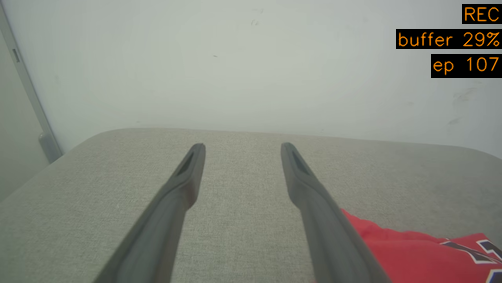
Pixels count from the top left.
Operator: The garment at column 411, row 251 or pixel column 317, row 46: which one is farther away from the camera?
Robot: Pixel column 317, row 46.
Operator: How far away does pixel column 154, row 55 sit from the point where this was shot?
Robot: Approx. 0.570 meters.
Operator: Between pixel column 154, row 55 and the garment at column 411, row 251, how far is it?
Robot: Approx. 0.692 meters.
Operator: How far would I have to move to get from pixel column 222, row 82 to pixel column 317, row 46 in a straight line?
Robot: Approx. 0.302 meters.
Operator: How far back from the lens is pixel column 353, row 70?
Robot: Approx. 0.583 meters.
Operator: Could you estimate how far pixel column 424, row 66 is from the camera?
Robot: Approx. 0.576 meters.
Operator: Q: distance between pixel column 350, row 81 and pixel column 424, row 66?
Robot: Approx. 0.233 meters.
